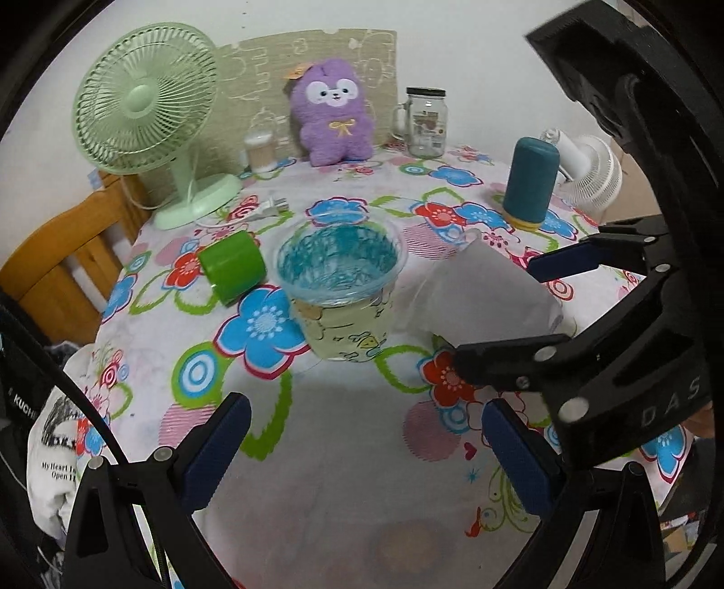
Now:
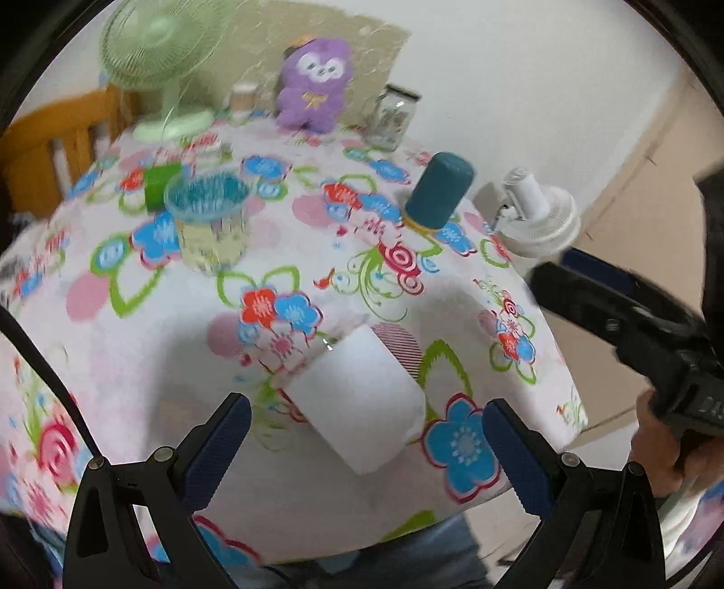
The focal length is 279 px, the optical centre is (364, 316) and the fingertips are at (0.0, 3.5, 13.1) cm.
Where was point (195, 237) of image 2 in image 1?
[341, 320]
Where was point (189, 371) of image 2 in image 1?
[405, 499]
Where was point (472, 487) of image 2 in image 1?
[675, 464]
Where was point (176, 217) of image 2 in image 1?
[299, 300]
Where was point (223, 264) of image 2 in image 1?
[381, 343]
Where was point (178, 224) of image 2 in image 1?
[305, 309]
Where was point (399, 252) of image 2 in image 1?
[532, 258]
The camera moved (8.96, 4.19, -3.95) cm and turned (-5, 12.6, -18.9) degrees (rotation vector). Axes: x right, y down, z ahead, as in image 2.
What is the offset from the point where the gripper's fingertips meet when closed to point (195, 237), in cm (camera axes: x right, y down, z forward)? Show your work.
In image 1: (341, 320)
Lens distortion: too large to triangulate
Depth by eye ≈ 17.8 cm
Right of the camera ≈ -12.9 cm
Down from the camera ≈ -6.0 cm
From the fingertips = (right, down, depth) - fingertips = (-12.9, -6.0, 17.8) - (0.0, 3.5, 13.1) = (-12.9, -9.5, 4.7) cm
Between the fingers? no
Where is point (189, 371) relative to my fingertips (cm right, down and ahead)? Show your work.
In image 1: (405, 499)
Lens distortion: too large to triangulate
Depth by eye ≈ 16.9 cm
Right of the camera ≈ -12.6 cm
Down from the camera ≈ 4.0 cm
From the fingertips = (right, down, depth) - fingertips = (-12.6, 4.0, 16.9) - (0.0, 3.5, 13.1) = (-12.6, 0.5, 3.8) cm
Between the fingers? no
